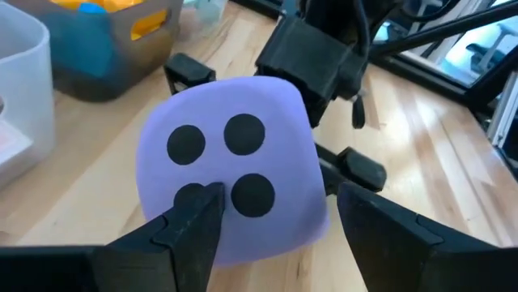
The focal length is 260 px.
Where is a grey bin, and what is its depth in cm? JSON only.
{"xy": [103, 62], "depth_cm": 19.8}
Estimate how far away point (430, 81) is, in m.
0.506
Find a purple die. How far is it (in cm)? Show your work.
Location: (227, 132)
Endpoints: (207, 83), (248, 261)
Apparent size = sqrt((248 - 207)**2 + (261 - 83)**2) = 183 px
Real size ~ 7.8 cm
Depth = focal length * real size / apparent size = 260 * 7.8 / 183 = 11.1 cm
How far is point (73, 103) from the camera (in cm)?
21.2
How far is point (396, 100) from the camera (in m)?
0.426
